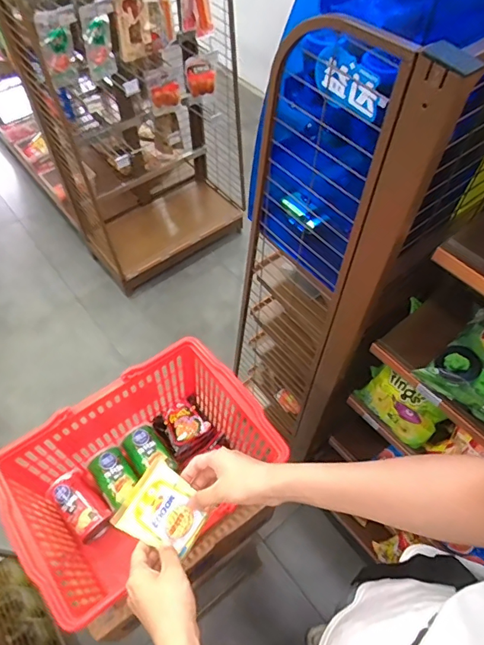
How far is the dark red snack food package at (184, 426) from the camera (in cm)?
94.5
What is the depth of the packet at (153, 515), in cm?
59.8
